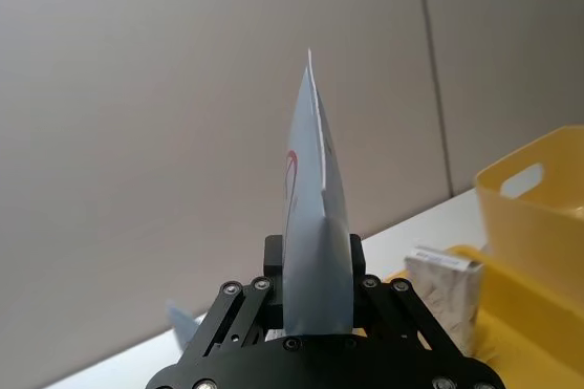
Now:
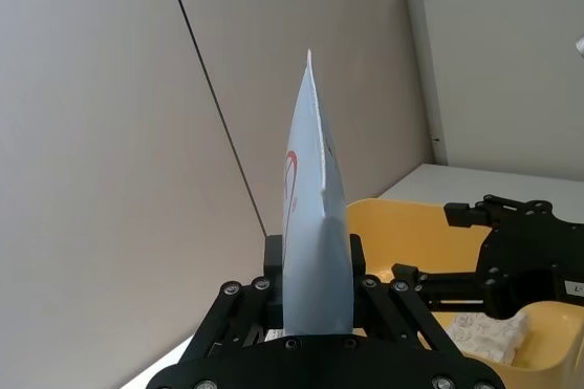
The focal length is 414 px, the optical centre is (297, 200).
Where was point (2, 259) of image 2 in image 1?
[234, 135]
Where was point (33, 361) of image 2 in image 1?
[243, 228]
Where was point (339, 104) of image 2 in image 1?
[547, 29]
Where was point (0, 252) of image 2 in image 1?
[234, 128]
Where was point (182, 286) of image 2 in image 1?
[363, 194]
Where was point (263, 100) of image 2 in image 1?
[470, 16]
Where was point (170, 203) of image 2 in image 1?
[366, 112]
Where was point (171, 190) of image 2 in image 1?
[369, 98]
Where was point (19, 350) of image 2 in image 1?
[235, 216]
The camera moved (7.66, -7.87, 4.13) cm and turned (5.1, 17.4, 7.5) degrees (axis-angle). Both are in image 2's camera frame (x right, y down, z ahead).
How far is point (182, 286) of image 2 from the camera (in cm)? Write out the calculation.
Same point in image 1: (363, 194)
Lens distortion: small
Corrected for the turn = (363, 194) rotated by (-5.1, -17.4, -7.5) degrees = (238, 231)
Parallax in x = 238 - 182 = 56 px
Pixels from centre = 238 - 297 = -59 px
Depth = (focal length · move right - pixels from centre · move ahead) / parallax = (414 · 7.66 - (-59) · 4.13) / 56 = (3171.24 - (-243.67)) / 56 = 3414.91 / 56 = 61.0 cm
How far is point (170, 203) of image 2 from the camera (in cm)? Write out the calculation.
Same point in image 1: (366, 112)
Lens distortion: small
Corrected for the turn = (366, 112) rotated by (-5.1, -17.4, -7.5) degrees = (230, 150)
Parallax in x = 230 - 170 = 60 px
Pixels from centre = 230 - 297 = -67 px
Depth = (focal length · move right - pixels from centre · move ahead) / parallax = (414 · 7.66 - (-67) · 4.13) / 60 = (3171.24 - (-276.71)) / 60 = 3447.95 / 60 = 57.5 cm
